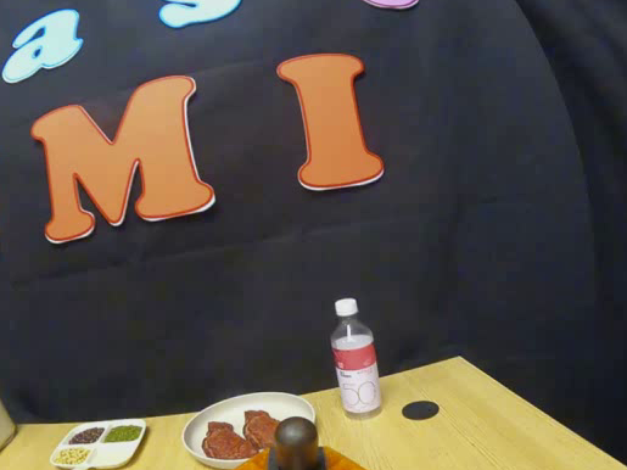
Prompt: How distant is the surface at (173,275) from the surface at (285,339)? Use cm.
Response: 23.9 centimeters

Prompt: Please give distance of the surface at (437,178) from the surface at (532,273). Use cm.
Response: 28.5 centimeters

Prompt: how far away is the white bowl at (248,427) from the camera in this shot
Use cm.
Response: 49.2 centimeters

